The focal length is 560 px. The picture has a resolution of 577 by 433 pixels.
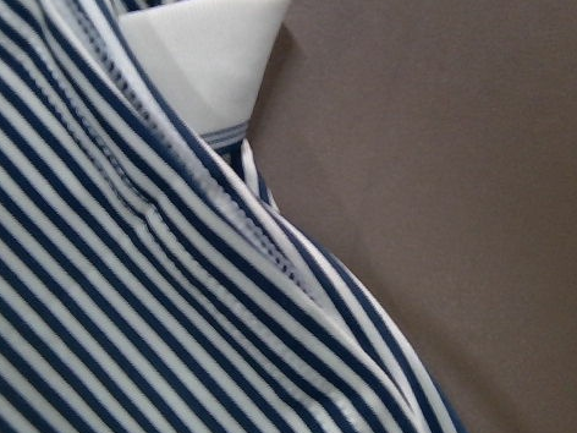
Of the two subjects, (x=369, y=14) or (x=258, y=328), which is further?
(x=369, y=14)

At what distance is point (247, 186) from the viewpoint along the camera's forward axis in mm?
145

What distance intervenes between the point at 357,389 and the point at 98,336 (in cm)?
6.6

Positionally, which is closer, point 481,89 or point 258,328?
point 258,328

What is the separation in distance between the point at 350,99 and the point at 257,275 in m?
0.06

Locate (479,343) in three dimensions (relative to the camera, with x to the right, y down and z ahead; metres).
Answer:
(0.052, 0.035, 0.156)

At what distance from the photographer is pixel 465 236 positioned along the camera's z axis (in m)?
0.16

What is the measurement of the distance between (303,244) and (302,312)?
0.69 inches

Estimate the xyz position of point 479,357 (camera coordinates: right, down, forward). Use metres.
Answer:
(0.052, 0.039, 0.155)

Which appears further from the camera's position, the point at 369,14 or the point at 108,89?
the point at 369,14

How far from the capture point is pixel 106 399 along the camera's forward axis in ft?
0.45

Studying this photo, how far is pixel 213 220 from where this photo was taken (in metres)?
0.14

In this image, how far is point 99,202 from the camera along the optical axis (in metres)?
0.14

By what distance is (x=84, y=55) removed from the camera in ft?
0.45

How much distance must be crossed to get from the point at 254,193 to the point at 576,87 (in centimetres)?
9.8

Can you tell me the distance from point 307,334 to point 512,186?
7.2cm

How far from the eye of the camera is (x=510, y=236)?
0.523ft

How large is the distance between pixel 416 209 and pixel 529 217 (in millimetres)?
32

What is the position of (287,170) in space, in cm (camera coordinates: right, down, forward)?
(0.0, -1.2, 15.4)

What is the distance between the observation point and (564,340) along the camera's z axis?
158mm

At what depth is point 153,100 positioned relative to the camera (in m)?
0.14
